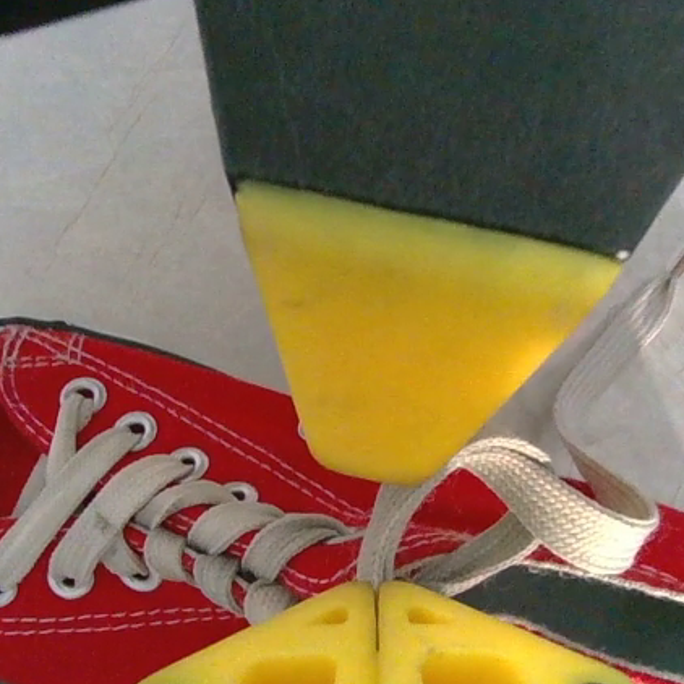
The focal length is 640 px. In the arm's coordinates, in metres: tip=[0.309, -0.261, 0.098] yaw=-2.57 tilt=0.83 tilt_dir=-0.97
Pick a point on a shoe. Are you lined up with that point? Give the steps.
Shoe: pixel (75, 487)
Where the gripper would land if lowered vertically: (384, 623)
Error right in the picture: about -0.065 m
Error up in the picture: about 0.026 m
Picture right, in the arm's axes = (cos(yaw), sin(yaw)) = (cos(-2.57), sin(-2.57)) = (-0.841, -0.541)
Picture up, in the arm's axes = (-sin(yaw), cos(yaw)) = (0.541, -0.841)
Move = error right * picture right + error up * picture up = -0.065 * (-0.841, -0.541) + 0.026 * (0.541, -0.841) = (0.069, 0.013) m
Goal = tip + move = (0.309, -0.261) + (0.069, 0.013) = (0.378, -0.248) m
Distance to move = sqrt(0.069^2 + 0.013^2) = 0.070 m
Lined up (within 0.02 m)? 0.070 >= 0.02, so no
